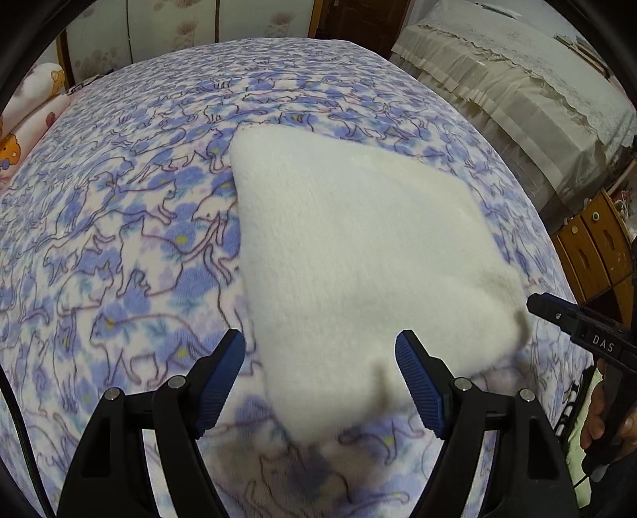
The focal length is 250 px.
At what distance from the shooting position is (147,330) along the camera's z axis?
187 mm

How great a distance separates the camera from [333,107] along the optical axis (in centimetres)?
40.9

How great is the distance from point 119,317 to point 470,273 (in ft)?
1.155

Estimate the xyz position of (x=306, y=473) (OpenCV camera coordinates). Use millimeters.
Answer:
(-9, 171, 155)

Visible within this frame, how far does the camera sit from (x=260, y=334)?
0.154m

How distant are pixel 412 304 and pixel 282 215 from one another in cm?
11.3

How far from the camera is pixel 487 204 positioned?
34.0 centimetres

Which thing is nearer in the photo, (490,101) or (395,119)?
(395,119)

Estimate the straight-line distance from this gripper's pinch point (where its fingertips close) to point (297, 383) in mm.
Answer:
35

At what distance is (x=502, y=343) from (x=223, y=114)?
517mm

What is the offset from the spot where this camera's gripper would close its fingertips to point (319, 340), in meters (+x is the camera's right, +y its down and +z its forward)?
(0.002, 0.006, 0.010)

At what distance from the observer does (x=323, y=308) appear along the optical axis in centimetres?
14.6

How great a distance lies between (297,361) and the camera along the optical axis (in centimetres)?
13.8

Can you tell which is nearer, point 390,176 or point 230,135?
point 390,176

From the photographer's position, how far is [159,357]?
179 mm

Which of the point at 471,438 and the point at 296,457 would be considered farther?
the point at 296,457

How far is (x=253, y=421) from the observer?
0.171 m

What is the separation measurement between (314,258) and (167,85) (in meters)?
0.743

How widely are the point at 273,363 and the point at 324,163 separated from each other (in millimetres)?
183

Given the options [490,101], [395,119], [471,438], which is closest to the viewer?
[471,438]

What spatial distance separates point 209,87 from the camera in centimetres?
42.3

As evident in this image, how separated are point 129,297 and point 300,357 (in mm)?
193

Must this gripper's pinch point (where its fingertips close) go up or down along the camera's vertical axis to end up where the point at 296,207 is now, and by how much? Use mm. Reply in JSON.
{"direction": "up", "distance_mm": 81}

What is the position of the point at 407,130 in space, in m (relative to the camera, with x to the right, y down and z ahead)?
(0.186, -0.289, 0.425)

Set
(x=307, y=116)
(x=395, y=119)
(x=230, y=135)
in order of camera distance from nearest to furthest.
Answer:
(x=230, y=135) → (x=307, y=116) → (x=395, y=119)

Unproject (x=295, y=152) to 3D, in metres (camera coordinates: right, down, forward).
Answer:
(-0.021, -0.116, 0.221)

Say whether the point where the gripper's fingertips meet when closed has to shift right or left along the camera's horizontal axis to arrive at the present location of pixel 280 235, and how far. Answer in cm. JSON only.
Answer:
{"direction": "left", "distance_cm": 2.5}
